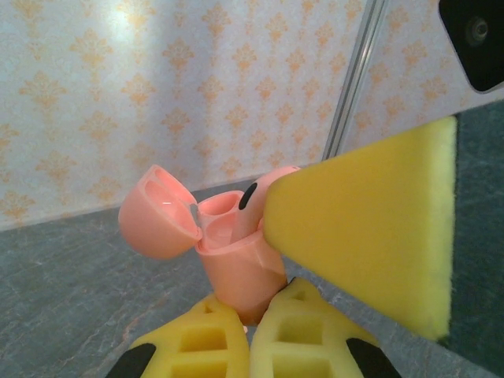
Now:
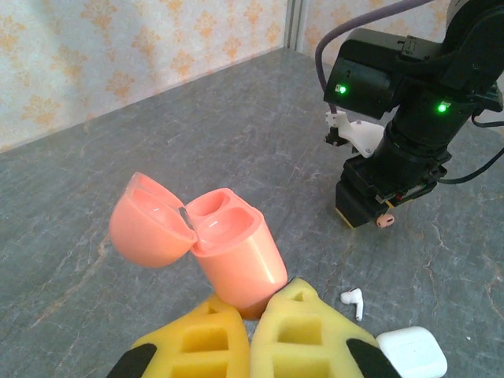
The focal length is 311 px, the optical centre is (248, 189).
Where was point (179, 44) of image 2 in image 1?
[232, 151]
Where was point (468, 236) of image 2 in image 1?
out of view
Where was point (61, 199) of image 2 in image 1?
[101, 274]
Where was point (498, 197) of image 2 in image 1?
out of view
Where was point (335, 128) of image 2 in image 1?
hidden
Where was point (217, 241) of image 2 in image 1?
moved
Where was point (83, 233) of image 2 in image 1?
[113, 313]
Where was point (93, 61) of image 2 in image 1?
[159, 156]
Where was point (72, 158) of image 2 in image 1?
[119, 236]
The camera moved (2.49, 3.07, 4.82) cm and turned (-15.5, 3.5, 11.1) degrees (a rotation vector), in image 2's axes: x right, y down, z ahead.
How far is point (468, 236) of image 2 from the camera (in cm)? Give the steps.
Match in image 1: out of view, so can't triangulate
Depth by eye ≈ 40.0 cm
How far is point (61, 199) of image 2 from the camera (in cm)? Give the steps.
Match in image 1: (101, 274)
Lens distortion: small
With the camera's turn undone = (101, 274) rotated by (15.5, -3.5, -11.1) degrees = (96, 217)
Shift in x = 96 - 61 = 35 px
Pixels from centre = 96 - 248 = -152 px
Depth = (focal length * move right - pixels from centre * move ahead) / shift = (311 * 2.49 - (-152) * 4.82) / 35 = (774.39 - (-732.64)) / 35 = 1507.03 / 35 = 43.1 cm
